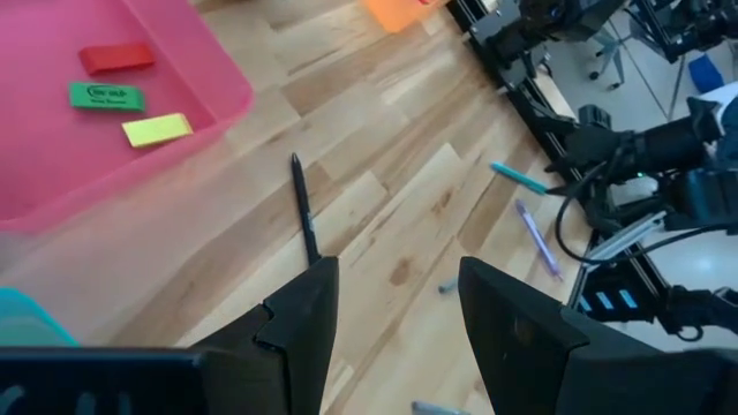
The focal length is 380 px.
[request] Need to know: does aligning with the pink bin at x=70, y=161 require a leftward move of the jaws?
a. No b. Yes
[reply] b.
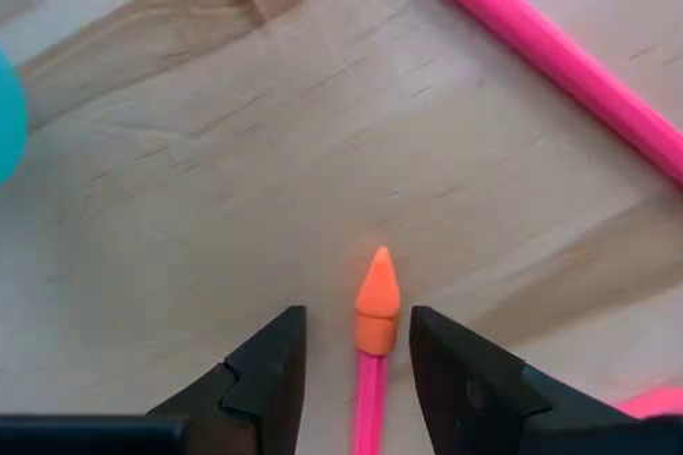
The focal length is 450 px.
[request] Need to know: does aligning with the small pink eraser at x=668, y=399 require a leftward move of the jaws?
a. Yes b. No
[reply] b.
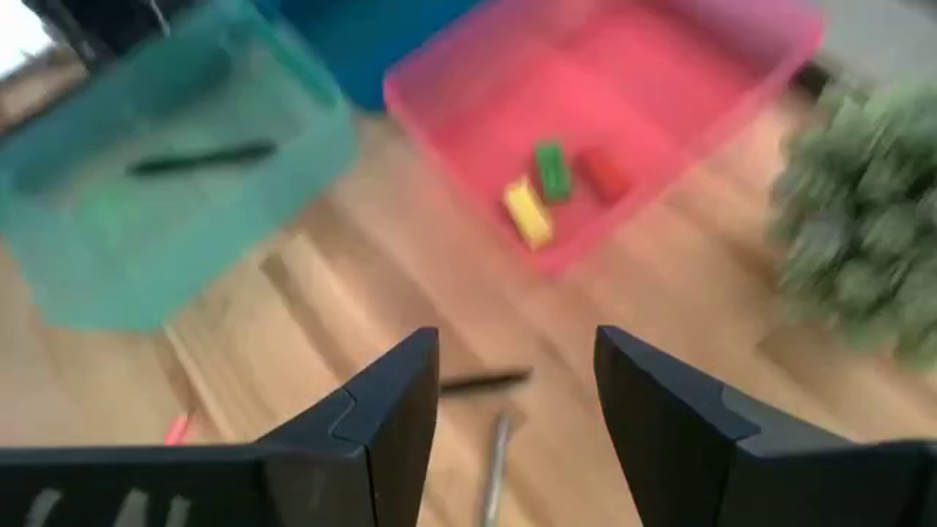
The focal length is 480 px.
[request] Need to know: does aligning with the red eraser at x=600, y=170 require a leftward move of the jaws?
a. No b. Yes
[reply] a.
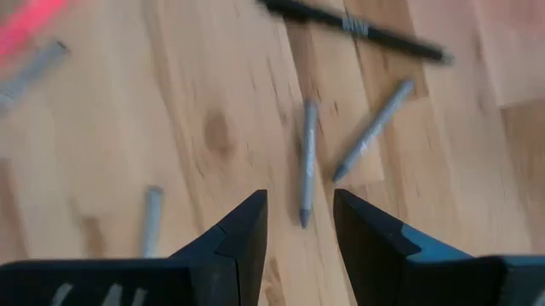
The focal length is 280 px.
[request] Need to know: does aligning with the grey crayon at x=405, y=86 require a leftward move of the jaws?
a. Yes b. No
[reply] b.
